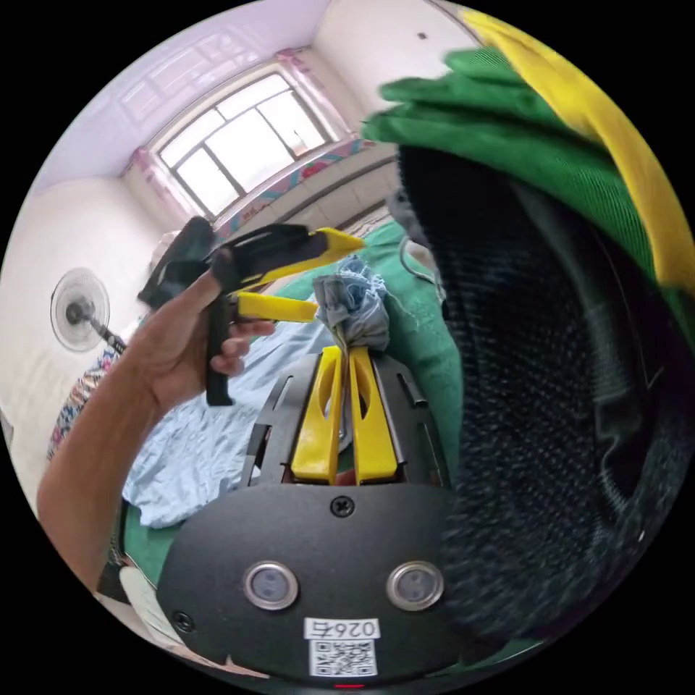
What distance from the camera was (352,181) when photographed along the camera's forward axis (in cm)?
144.1

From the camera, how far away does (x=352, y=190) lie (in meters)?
1.497

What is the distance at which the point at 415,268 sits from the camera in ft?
1.503

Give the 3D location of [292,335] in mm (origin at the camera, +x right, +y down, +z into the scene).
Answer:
(-160, -52, 552)

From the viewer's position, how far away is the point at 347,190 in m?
1.488

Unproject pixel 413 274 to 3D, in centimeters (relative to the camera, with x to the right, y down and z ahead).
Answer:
(15.3, -19.3, 46.3)

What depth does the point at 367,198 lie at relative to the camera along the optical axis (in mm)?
1587

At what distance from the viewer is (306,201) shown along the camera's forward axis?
1.459 m

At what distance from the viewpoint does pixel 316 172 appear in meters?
1.308

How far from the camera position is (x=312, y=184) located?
137.3 centimetres

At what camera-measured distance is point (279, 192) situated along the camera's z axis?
1330mm
